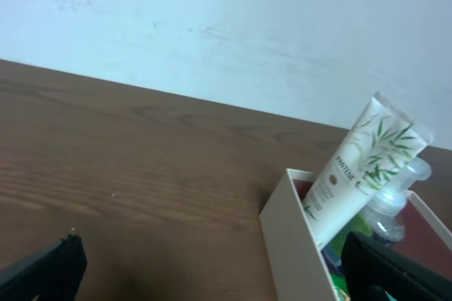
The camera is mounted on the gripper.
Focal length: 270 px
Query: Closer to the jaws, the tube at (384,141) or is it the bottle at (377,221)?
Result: the tube
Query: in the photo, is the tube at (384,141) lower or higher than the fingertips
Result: higher
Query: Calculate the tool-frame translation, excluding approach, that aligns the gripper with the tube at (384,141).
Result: right by 15.4 cm; down by 2.3 cm
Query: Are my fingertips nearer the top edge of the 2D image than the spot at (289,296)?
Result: yes
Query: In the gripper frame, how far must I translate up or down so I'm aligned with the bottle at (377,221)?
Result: down by 11.5 cm
